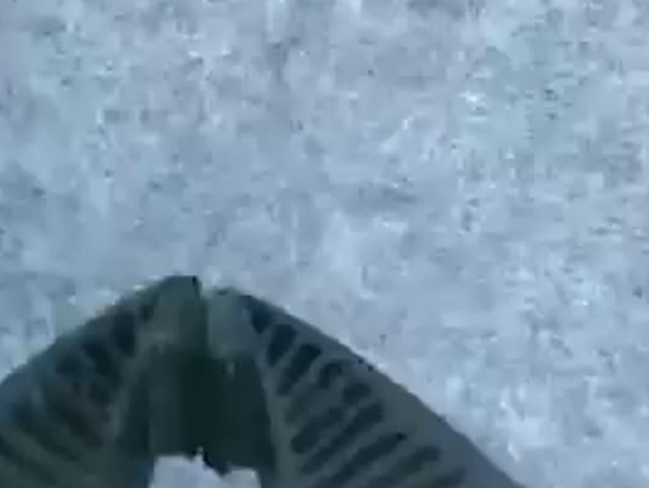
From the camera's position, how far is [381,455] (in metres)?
0.10

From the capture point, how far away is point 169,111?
14.6cm

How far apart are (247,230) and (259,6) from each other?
3.0cm

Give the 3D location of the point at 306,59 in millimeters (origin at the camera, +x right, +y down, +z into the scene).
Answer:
(-2, -25, 145)

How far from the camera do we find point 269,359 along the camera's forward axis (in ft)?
0.37

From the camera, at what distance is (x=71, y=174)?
14.5 centimetres

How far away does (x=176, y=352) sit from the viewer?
11.4 centimetres

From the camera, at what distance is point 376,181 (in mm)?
144

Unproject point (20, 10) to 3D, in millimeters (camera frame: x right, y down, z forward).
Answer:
(-41, -31, 147)

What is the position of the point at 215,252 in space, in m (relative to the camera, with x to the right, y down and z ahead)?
(-0.014, 0.001, 0.144)

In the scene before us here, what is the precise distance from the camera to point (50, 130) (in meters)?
0.15

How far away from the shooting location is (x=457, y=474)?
0.10 metres

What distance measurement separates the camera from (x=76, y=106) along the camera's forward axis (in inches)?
5.74
